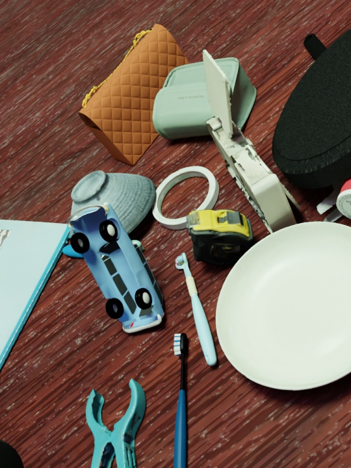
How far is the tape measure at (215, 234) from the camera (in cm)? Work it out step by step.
Opposite edges: (188, 233), (253, 233)
True size: about 7.2 cm
Size in the image = 253 - 188 = 65 px
Focal length: about 600 px
Depth = focal length * true size / size in the image = 600 * 7.2 / 65 = 66.5 cm
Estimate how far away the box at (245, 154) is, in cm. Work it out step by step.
Opposite edges: (202, 52), (296, 222)
True size: about 21.1 cm
Size in the image = sqrt((296 - 202)^2 + (222 - 52)^2) = 194 px
Depth = focal length * true size / size in the image = 600 * 21.1 / 194 = 65.3 cm
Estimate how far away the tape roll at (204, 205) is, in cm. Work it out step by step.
Opposite edges: (154, 218), (213, 175)
True size: about 9.5 cm
Size in the image = sqrt((213 - 154)^2 + (218 - 175)^2) = 73 px
Depth = focal length * true size / size in the image = 600 * 9.5 / 73 = 78.1 cm
